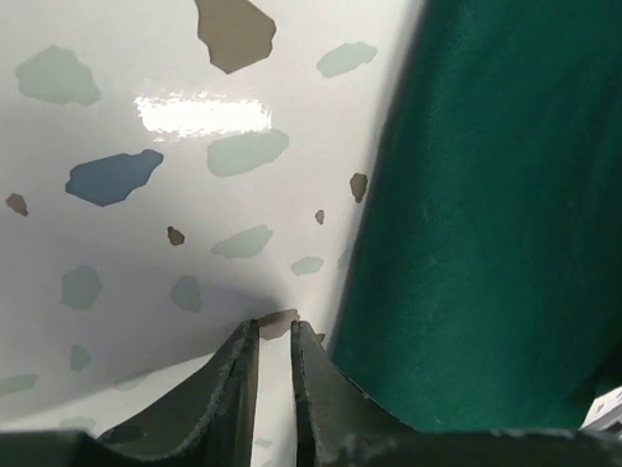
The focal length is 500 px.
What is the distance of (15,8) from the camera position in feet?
0.255

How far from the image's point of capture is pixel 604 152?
0.181 meters

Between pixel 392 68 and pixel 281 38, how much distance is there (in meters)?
0.034

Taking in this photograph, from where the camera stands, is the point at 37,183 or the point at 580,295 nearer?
the point at 37,183

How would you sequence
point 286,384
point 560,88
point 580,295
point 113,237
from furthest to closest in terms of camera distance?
point 580,295, point 286,384, point 560,88, point 113,237

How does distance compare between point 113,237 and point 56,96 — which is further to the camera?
point 113,237

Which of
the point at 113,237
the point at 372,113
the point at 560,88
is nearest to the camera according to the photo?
the point at 113,237

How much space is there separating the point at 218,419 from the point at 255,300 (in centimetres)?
6.7

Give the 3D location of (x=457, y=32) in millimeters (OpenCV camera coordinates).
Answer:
(36, -49, 123)

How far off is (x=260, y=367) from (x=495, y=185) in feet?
0.314

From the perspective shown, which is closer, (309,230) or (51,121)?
(51,121)

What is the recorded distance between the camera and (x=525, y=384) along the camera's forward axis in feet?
0.708

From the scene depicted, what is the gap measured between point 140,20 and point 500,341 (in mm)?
169

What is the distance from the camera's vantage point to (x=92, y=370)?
12.5 centimetres

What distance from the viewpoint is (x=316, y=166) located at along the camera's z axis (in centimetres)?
12.9

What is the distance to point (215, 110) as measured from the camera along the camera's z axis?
106 mm

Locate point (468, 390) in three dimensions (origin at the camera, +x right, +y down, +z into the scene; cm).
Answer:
(6.3, 6.2, 19.6)

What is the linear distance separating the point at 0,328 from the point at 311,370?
0.068 m

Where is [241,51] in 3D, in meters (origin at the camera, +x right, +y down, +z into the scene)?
(-0.014, -0.037, 0.102)

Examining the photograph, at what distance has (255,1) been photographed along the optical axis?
98 mm

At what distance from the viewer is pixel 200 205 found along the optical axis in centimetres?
11.6

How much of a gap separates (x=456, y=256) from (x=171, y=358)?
0.306 feet

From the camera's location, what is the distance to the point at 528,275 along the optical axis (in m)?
0.185
